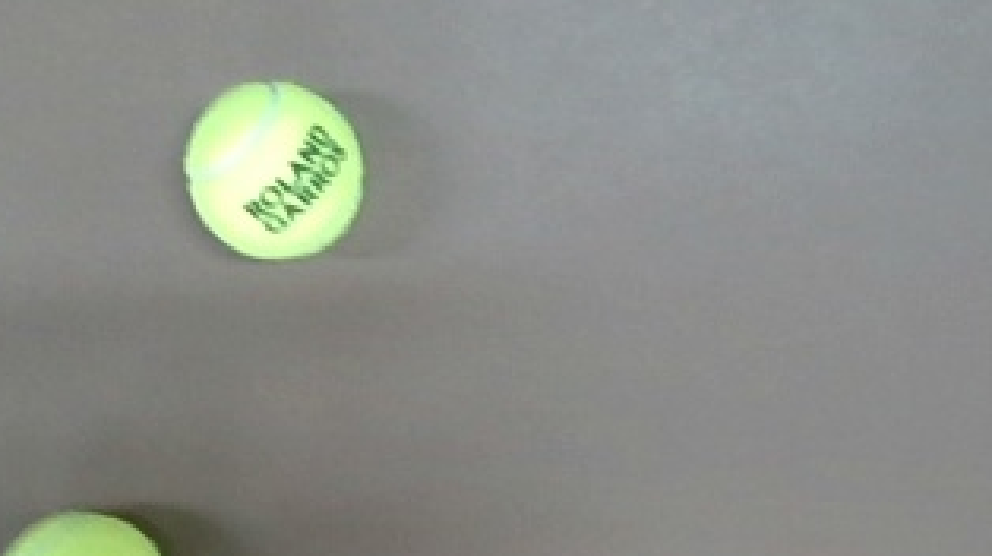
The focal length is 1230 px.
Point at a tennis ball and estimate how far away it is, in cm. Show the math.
Position in the image: (276, 159)
Endpoints: (187, 170), (361, 170)
Size in the image = 361 − 187 = 174 px
True size ≈ 6.5 cm
Depth = focal length × true size / size in the image = 1230 × 6.5 / 174 = 45.9 cm
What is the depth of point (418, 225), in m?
0.516
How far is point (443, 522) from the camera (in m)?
0.547
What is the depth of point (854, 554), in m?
0.556
